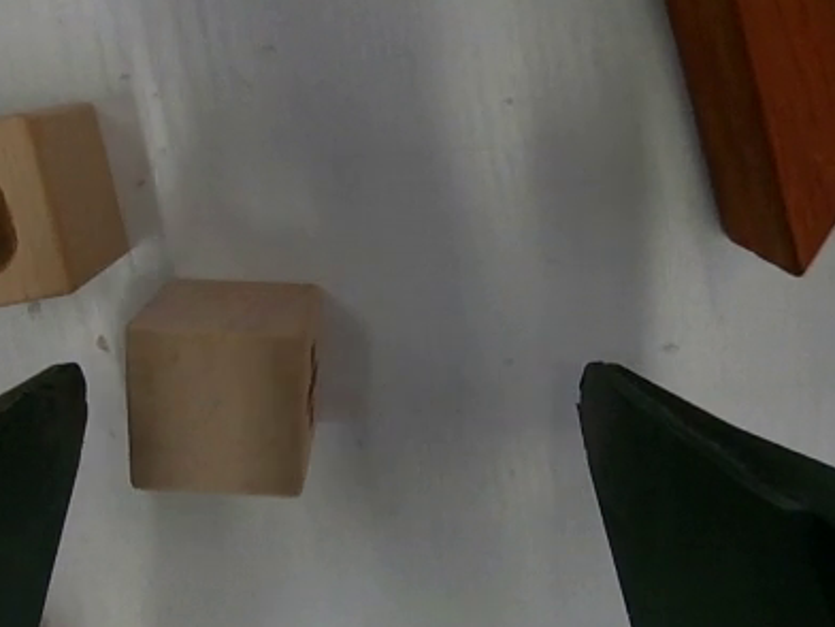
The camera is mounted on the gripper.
The lateral move that lines the hand up with the brown block seen at [804, 56] is 6.9 centimetres to the right.
The gripper's remaining advance to be level with the brown block seen at [804, 56] is 1.9 centimetres.
